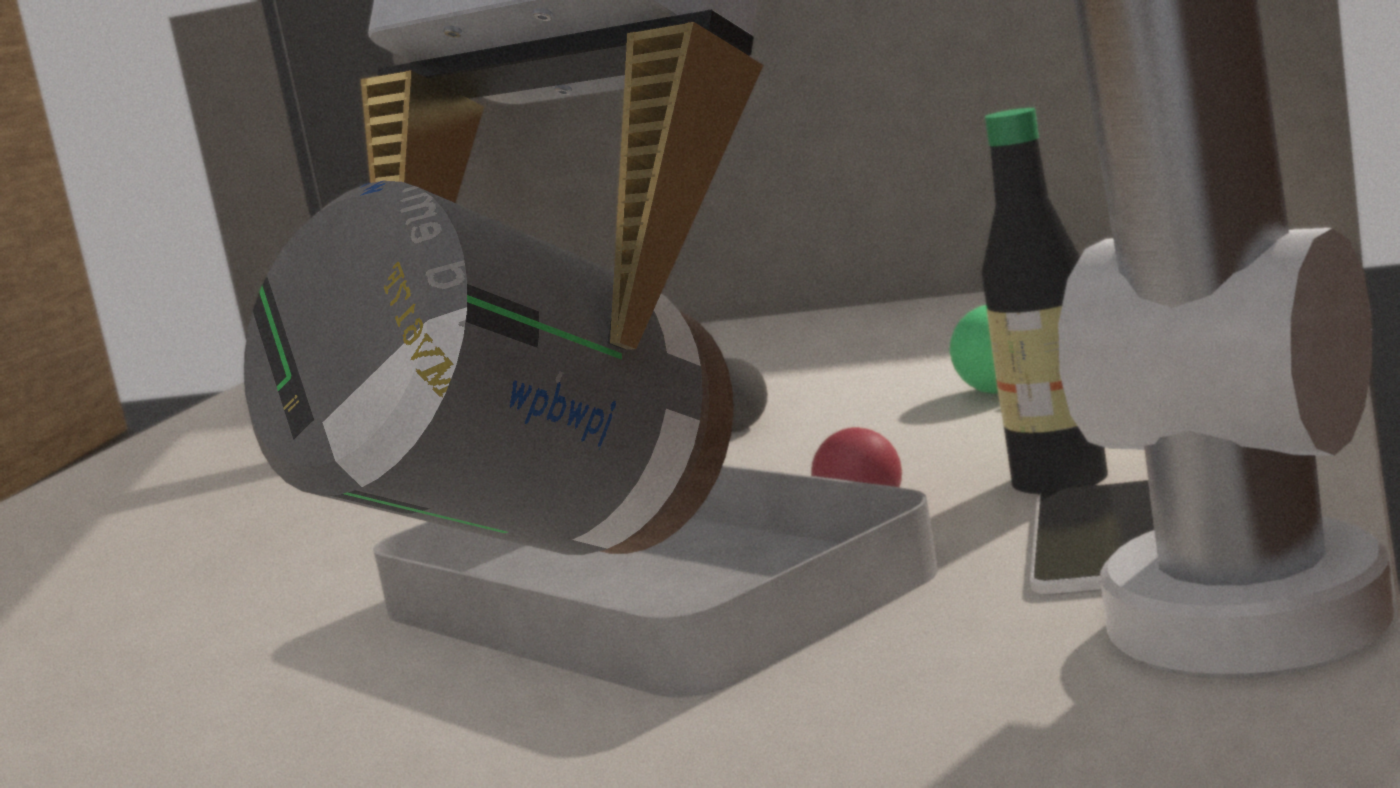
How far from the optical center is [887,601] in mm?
978

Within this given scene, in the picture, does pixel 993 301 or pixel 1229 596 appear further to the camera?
pixel 993 301

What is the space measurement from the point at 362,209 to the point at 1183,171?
44.4cm

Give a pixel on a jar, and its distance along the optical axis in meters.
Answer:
(478, 380), 0.422 meters

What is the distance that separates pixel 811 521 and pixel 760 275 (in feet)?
2.426

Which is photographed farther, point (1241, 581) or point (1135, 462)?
point (1135, 462)

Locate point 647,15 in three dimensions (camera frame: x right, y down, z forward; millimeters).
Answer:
(-13, -96, 462)

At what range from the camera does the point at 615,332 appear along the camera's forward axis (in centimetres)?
45.3

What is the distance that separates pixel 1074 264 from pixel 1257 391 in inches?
12.56

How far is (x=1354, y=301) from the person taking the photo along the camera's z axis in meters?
0.820

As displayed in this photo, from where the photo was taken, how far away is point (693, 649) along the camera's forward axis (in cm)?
89.5

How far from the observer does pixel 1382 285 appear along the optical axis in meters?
5.120

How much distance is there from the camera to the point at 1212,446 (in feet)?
2.659

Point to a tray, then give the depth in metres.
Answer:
[674,580], 1.068 metres

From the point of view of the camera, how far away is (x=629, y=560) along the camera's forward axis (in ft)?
3.673

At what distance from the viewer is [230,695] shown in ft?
3.345

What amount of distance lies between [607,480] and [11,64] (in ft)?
19.610

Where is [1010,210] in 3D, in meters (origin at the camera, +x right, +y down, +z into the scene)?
(0.186, -0.110, 1.084)

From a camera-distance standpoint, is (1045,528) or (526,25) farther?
(1045,528)
